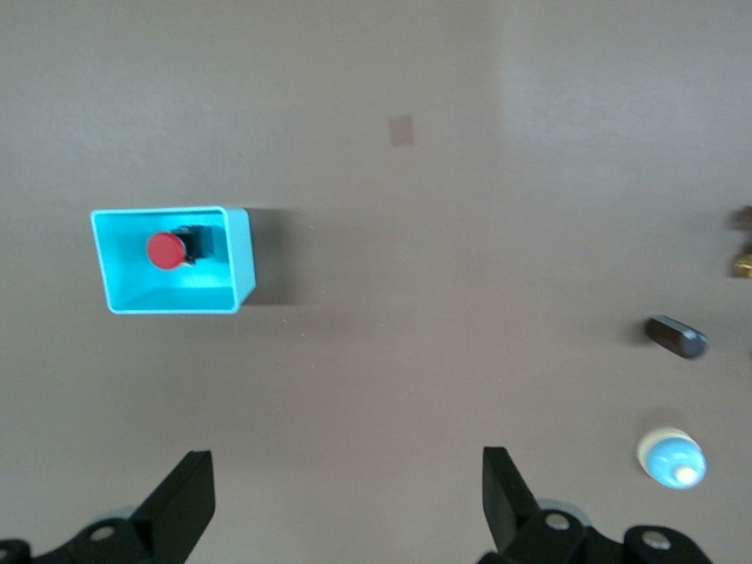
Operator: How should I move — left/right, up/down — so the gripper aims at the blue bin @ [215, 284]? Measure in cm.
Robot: 18.3 centimetres to the left; 3.2 centimetres up
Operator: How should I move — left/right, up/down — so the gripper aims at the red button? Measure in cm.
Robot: 20.0 centimetres to the left; 7.4 centimetres up
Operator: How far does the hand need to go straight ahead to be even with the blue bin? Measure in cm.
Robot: 37.5 centimetres
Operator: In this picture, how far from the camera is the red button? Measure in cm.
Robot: 44.7 centimetres
